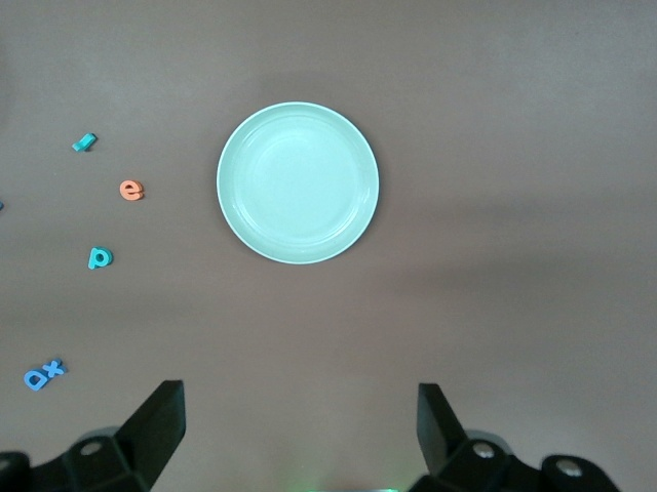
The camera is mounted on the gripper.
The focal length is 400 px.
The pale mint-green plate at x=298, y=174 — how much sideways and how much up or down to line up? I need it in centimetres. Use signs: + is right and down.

-2.7, -11.2

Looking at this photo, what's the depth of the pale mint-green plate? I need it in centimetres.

50.3

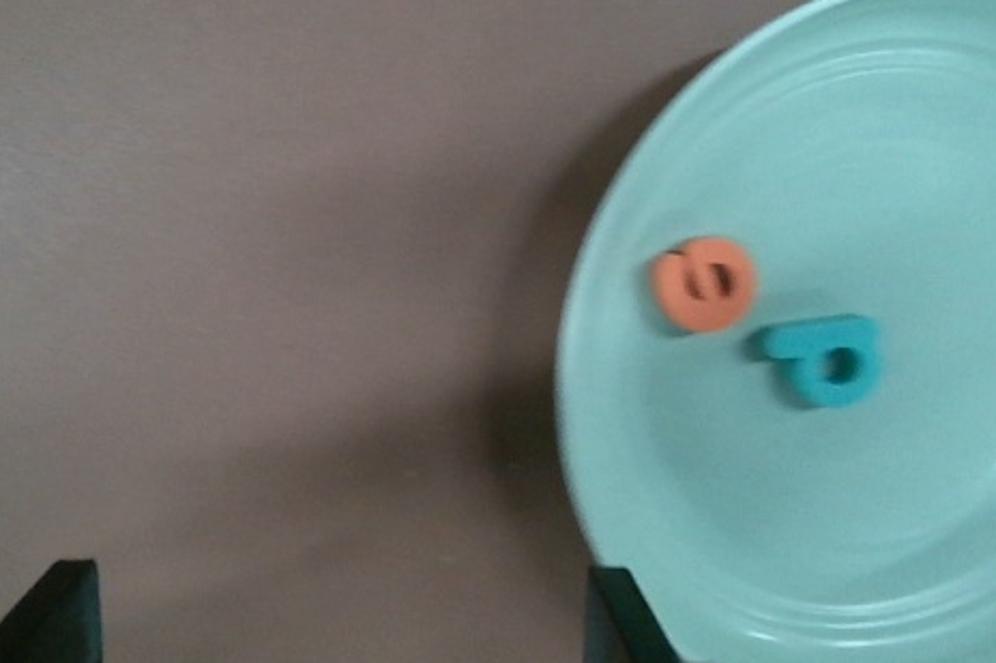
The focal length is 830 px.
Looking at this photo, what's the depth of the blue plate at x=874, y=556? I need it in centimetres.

24.0

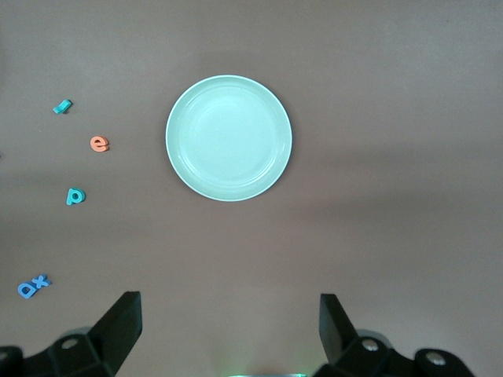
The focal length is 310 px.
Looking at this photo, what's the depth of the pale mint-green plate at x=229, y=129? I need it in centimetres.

49.4

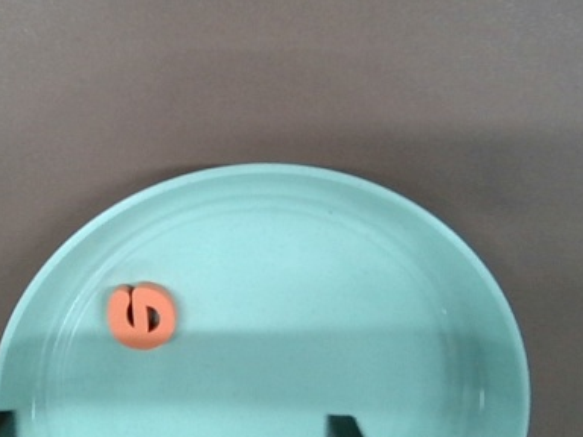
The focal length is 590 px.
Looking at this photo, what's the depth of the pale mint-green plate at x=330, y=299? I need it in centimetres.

22.5

